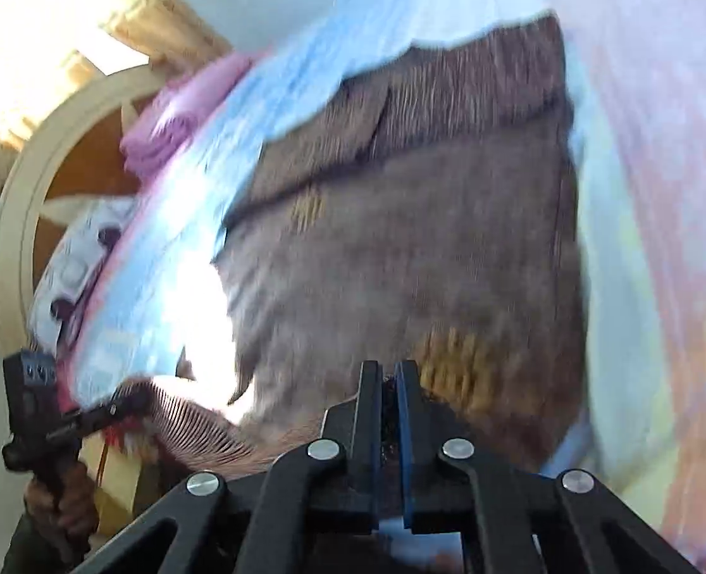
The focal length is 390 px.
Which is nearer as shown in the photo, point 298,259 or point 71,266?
point 298,259

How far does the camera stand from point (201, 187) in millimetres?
715

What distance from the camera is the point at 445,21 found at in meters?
0.480

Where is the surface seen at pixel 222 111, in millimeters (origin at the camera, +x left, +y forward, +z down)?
(413, 1075, -535)

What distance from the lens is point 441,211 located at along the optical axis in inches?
10.71

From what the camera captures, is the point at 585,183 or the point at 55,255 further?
the point at 55,255

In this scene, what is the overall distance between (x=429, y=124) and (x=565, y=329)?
0.737ft

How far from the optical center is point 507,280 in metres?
0.214

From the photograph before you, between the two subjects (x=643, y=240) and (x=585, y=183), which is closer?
(x=643, y=240)

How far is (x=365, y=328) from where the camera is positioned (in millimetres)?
266

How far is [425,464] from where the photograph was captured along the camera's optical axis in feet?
0.245

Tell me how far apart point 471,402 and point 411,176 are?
19.1 centimetres

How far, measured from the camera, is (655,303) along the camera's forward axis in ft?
0.505

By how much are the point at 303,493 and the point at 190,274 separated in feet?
1.613

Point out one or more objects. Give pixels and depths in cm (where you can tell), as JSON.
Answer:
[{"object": "headboard", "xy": [18, 214]}, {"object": "sweater", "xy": [411, 246], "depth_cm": 27.4}]

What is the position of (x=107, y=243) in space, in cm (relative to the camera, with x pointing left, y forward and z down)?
(73.9, 99.8, -12.0)

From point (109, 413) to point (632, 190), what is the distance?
41.4 centimetres

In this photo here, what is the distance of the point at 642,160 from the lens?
18.8 cm
